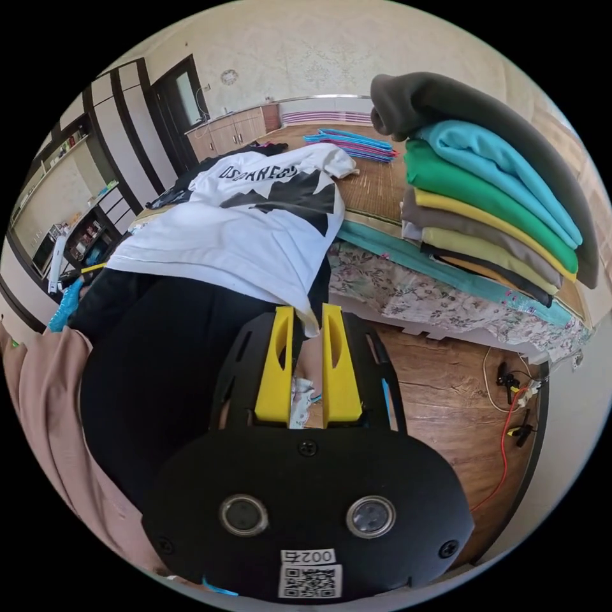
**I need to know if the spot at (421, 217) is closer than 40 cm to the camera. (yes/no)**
Yes

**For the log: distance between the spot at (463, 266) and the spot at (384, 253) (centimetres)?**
16.8 cm

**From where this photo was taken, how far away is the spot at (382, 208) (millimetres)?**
348 mm

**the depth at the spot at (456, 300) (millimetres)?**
373 mm

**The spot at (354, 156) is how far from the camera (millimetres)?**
567 mm

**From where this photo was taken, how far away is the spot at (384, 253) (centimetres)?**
34.6 cm

